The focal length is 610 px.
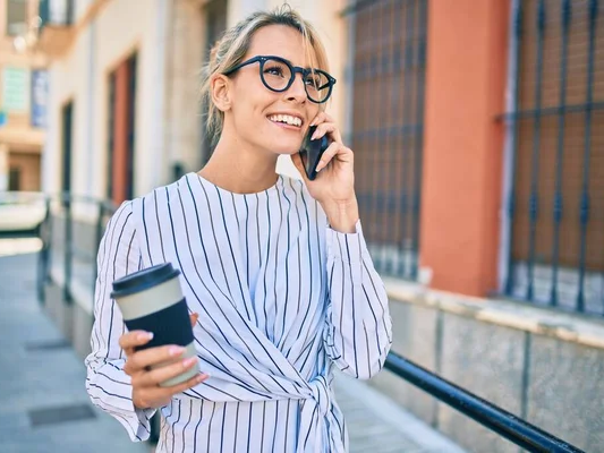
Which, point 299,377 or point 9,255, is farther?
point 9,255

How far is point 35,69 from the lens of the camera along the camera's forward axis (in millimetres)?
18961

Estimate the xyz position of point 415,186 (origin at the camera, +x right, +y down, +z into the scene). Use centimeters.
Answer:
(82, -29, 440)

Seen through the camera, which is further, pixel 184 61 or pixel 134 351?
pixel 184 61

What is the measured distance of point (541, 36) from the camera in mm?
3328

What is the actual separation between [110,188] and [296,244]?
31.9 ft

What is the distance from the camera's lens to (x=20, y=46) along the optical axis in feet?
75.8

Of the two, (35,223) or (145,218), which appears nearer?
(145,218)

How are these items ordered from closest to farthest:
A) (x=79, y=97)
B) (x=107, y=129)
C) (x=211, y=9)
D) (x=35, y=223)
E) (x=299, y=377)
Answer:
(x=299, y=377) < (x=211, y=9) < (x=107, y=129) < (x=79, y=97) < (x=35, y=223)

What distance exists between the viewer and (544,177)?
3497 millimetres

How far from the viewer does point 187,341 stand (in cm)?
107

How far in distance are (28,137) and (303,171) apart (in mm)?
28753

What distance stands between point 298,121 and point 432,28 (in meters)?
2.83

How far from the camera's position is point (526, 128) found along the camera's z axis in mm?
3526

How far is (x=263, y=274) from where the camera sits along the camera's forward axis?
4.39ft

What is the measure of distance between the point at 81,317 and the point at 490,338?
14.4 feet

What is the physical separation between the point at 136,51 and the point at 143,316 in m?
8.65

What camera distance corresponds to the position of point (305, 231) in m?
1.41

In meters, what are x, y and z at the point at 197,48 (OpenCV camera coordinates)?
(-1.30, -2.22, 7.62)

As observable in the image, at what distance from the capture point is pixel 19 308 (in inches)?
330

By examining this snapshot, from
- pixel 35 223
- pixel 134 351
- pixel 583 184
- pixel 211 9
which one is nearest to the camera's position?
pixel 134 351

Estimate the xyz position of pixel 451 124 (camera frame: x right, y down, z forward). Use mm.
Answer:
(910, -624, 3698)

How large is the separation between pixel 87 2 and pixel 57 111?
4.92 m
